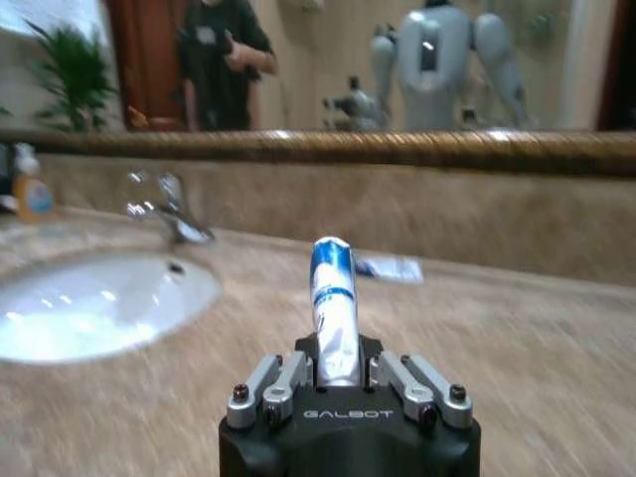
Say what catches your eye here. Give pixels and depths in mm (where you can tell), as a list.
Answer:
- sink (89, 303)
- chrome faucet (182, 228): 712 mm

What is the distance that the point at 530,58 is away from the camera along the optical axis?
224.7 centimetres

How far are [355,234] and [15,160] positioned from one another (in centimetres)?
102.5

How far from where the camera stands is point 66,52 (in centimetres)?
123.0

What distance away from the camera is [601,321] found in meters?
0.408

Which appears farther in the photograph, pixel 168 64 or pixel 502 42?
pixel 168 64

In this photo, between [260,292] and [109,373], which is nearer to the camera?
[109,373]

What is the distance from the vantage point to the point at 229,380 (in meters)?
0.355

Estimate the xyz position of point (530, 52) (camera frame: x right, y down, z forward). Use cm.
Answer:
(149.1, -102.8, 224.3)

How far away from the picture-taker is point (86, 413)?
0.315 meters

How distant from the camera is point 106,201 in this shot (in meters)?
0.998

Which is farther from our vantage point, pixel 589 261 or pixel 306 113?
pixel 306 113

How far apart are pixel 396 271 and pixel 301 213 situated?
233 millimetres

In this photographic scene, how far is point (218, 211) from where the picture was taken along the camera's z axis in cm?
78.4

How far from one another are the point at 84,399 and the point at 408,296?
1.367 feet

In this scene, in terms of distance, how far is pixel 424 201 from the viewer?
578 mm

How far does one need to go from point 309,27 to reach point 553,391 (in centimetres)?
282.8

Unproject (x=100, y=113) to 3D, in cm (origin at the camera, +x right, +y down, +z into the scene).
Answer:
(-84.3, -38.3, 123.2)
